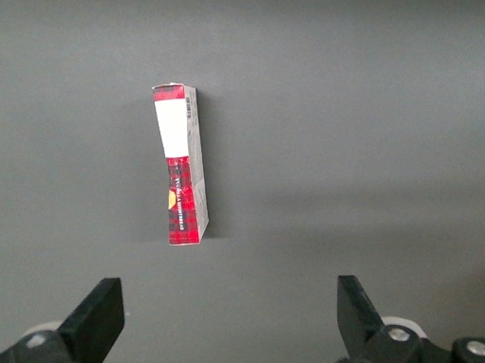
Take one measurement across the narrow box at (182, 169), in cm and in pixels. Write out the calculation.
Real size ≈ 20.7 cm
Edge pixels: (173, 84), (190, 244)
Size in pixels = √((190 − 173)² + (244 − 84)²) = 161 px
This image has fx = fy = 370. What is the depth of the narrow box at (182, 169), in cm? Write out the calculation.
Depth = focal length × real size ÷ size in pixels = 370 × 20.7 ÷ 161 = 47.6 cm
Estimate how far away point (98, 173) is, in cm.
54.6
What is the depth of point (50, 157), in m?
0.540
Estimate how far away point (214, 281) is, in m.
0.575
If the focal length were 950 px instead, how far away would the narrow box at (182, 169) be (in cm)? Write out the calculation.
Depth = focal length × real size ÷ size in pixels = 950 × 20.7 ÷ 161 = 122.1 cm
